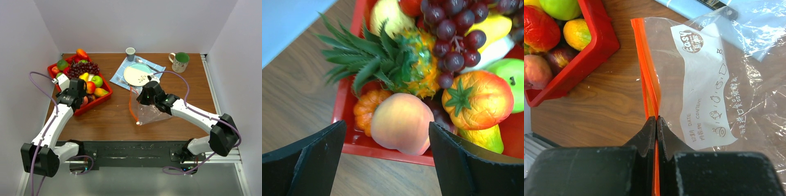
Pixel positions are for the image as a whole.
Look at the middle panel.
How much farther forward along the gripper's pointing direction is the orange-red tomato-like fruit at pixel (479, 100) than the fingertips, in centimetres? 3.1 cm
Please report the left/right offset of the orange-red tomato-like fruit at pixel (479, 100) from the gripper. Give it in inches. 3.9 in to the right
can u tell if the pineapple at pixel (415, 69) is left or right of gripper right
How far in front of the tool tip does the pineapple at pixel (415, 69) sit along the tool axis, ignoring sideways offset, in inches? 2.8 in
